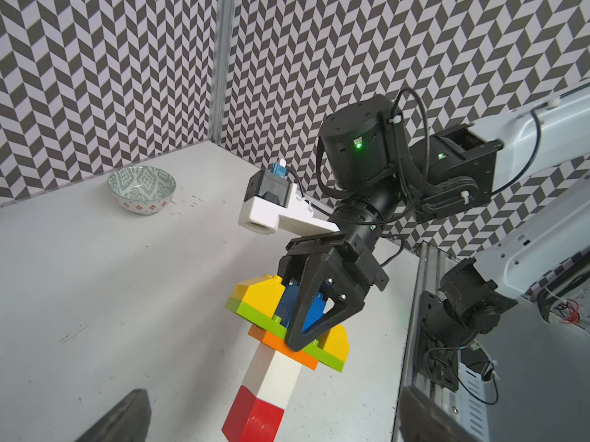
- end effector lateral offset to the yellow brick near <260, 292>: 0.2 cm right
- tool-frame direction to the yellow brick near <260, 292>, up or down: down
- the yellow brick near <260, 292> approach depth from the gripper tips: 11.6 cm
